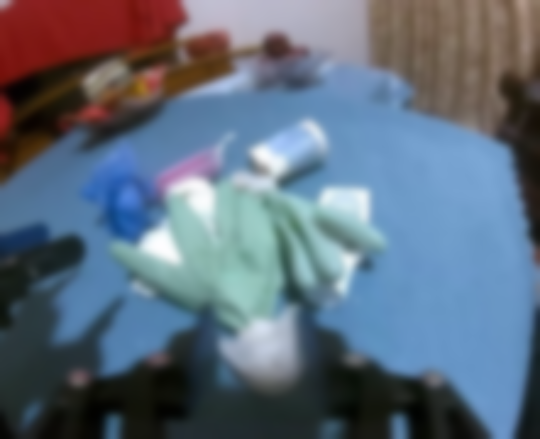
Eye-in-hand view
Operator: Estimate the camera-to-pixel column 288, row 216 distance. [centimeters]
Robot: 18.6 cm
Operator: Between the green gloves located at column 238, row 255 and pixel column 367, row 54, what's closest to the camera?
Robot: The green gloves located at column 238, row 255
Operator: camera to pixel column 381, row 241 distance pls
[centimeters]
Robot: 17.3 cm
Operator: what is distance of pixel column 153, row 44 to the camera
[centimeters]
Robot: 99.1 cm
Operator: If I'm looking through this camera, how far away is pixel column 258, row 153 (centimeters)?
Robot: 29.4 cm
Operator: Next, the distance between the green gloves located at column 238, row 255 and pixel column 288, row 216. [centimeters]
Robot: 4.5 cm
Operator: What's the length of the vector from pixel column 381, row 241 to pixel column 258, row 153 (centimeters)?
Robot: 17.4 cm
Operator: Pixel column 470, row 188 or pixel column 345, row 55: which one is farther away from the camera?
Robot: Pixel column 345, row 55
